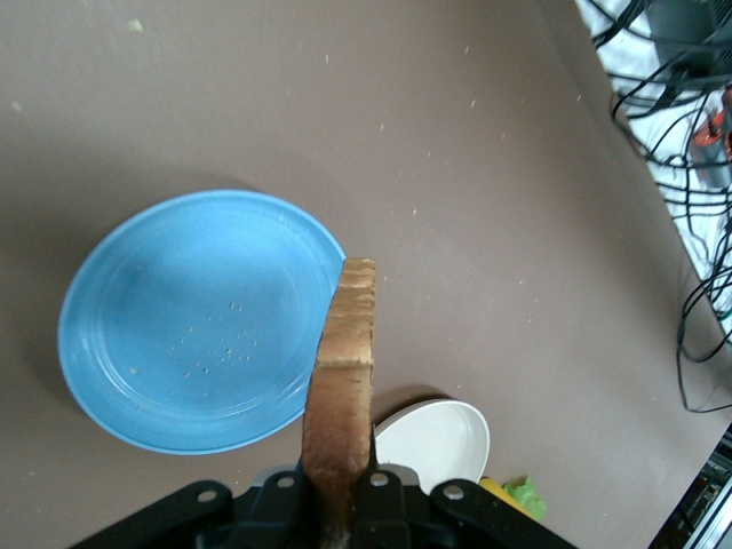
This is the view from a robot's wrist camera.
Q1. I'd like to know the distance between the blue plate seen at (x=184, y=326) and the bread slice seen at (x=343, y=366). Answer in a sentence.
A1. Going straight from the blue plate seen at (x=184, y=326) to the bread slice seen at (x=343, y=366) covers 216 mm.

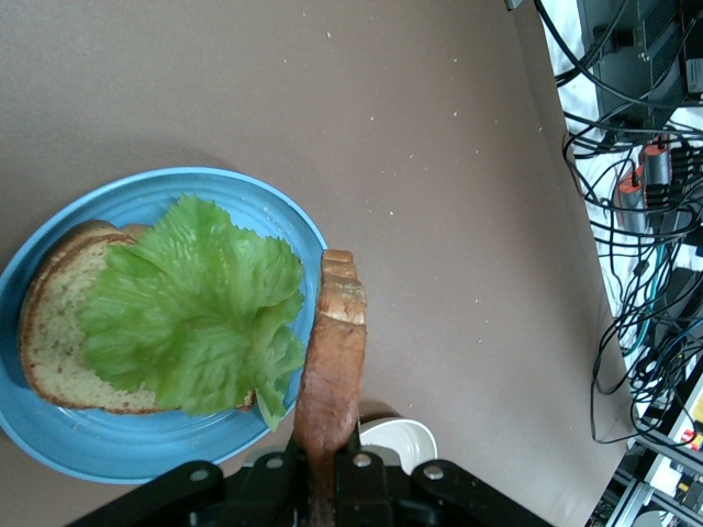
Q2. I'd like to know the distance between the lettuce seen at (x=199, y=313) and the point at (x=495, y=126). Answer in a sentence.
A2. Going straight from the lettuce seen at (x=199, y=313) to the point at (x=495, y=126) covers 317 mm.

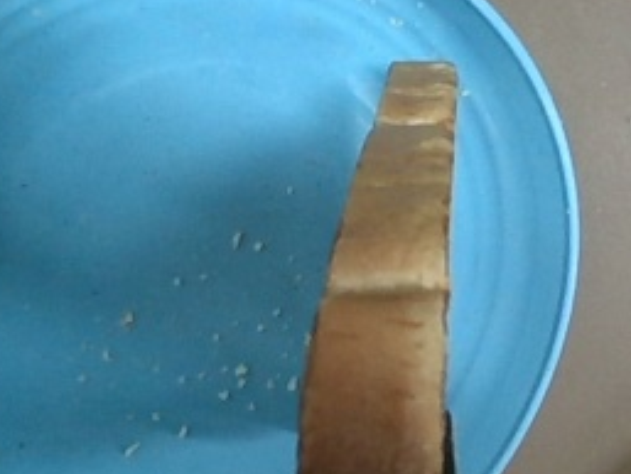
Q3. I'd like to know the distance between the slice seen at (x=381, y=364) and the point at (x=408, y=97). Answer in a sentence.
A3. Going straight from the slice seen at (x=381, y=364) to the point at (x=408, y=97) covers 76 mm.

